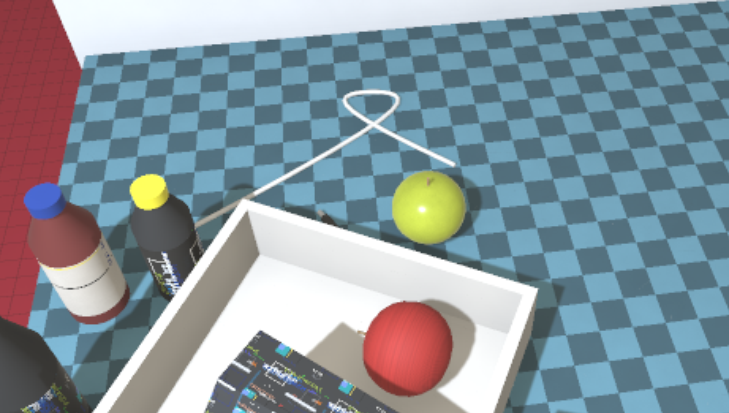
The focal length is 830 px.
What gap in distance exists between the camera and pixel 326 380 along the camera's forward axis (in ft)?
2.119

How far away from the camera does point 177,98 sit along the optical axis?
1041mm

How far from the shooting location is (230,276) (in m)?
0.825

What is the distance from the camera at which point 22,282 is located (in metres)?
1.933

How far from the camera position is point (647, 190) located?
2.938 ft

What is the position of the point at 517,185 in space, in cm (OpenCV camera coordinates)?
(17.1, -2.3, 91.3)

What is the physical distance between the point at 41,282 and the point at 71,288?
102 millimetres

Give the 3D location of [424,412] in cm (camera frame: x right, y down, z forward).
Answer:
(5.4, 18.4, 74.6)

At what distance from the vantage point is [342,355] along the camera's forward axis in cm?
79.0

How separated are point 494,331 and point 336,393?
213 millimetres

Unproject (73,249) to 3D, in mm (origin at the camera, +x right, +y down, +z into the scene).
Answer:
(-252, 37, 756)

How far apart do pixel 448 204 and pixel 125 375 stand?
1.090 ft

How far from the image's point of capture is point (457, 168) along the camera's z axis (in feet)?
3.071

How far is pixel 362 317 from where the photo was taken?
81.5 centimetres

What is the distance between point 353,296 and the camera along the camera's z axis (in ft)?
2.728
